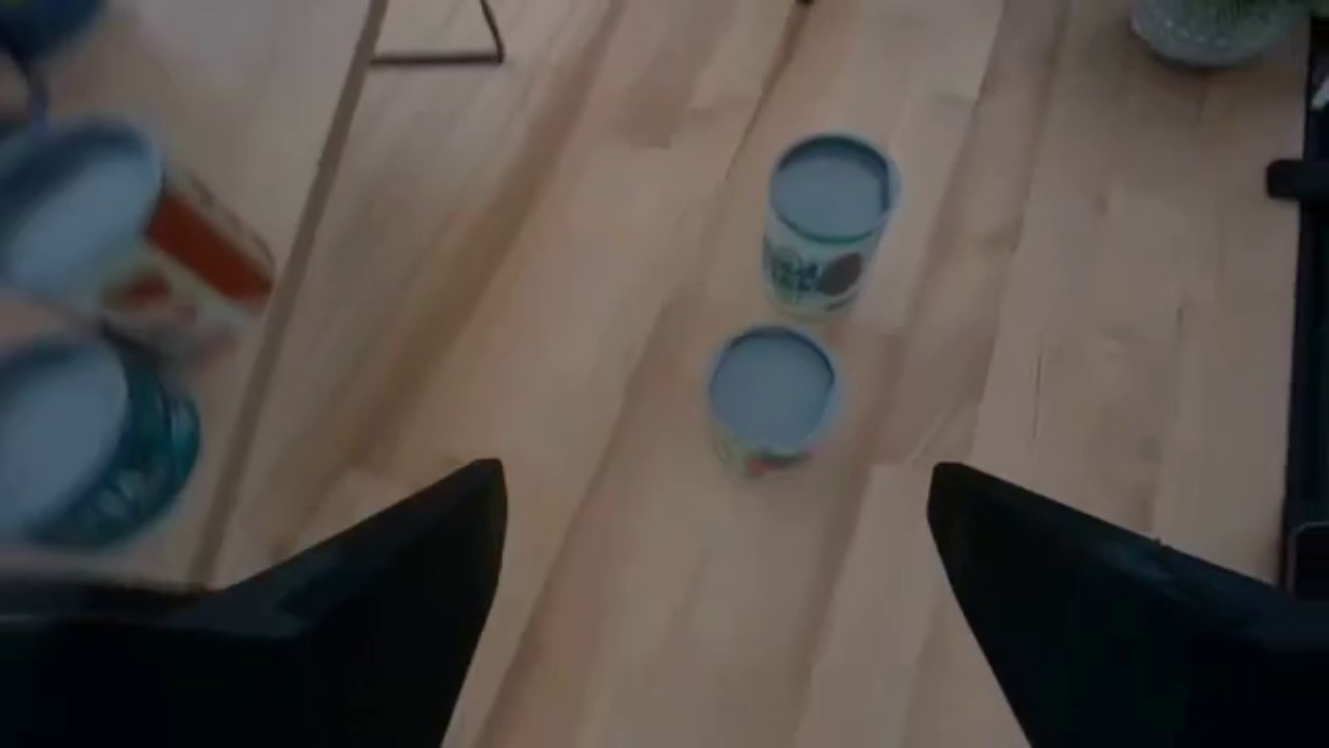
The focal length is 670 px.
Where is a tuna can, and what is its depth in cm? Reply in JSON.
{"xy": [833, 198], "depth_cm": 33.5}
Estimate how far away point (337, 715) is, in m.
0.06
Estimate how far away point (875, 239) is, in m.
0.33
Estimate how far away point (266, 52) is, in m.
0.30
